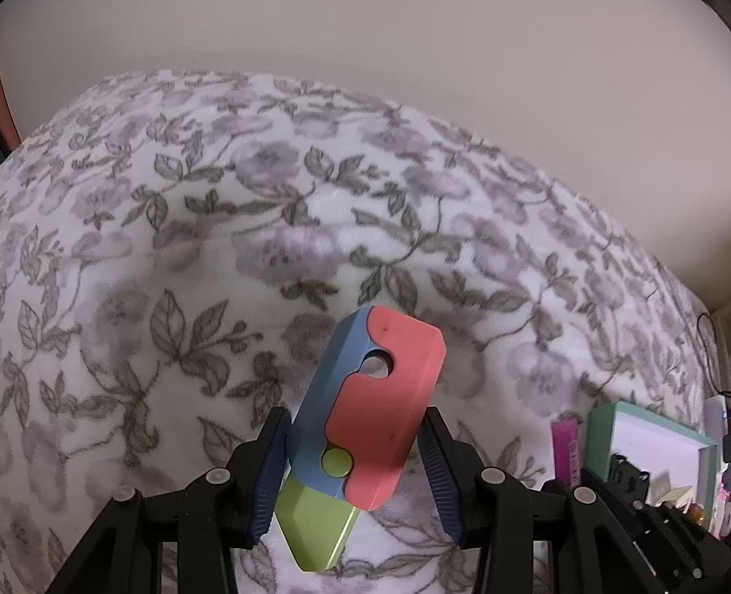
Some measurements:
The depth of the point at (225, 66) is 0.380 metres.
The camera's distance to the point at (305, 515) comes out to 0.094 metres.
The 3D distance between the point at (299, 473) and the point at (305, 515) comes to 0.017 metres.
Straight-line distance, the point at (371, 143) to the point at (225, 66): 0.312 metres.
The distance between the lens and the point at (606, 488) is 0.117 metres.
